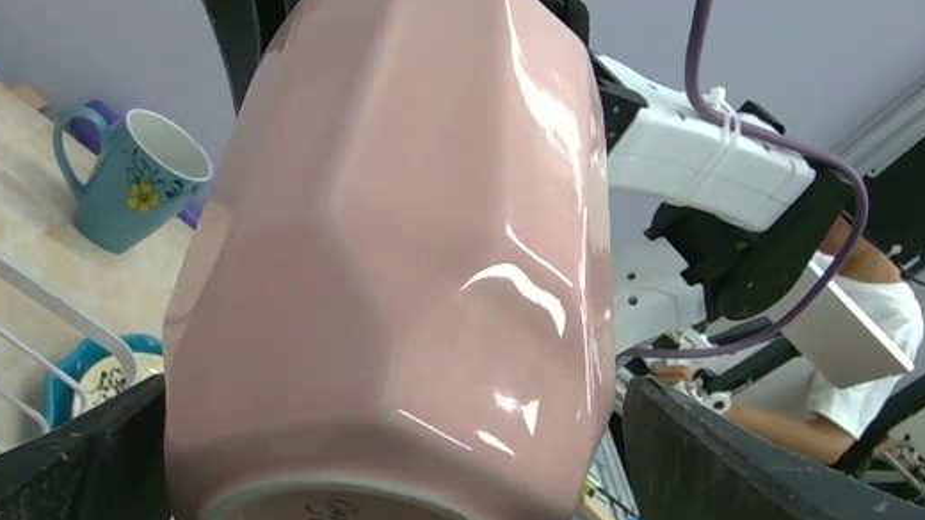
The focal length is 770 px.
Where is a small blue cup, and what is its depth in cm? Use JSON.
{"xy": [153, 170], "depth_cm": 59.8}
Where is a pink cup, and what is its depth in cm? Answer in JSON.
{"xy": [390, 326], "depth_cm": 9.9}
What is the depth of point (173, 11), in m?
0.740
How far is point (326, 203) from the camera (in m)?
0.109
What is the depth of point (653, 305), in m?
0.538
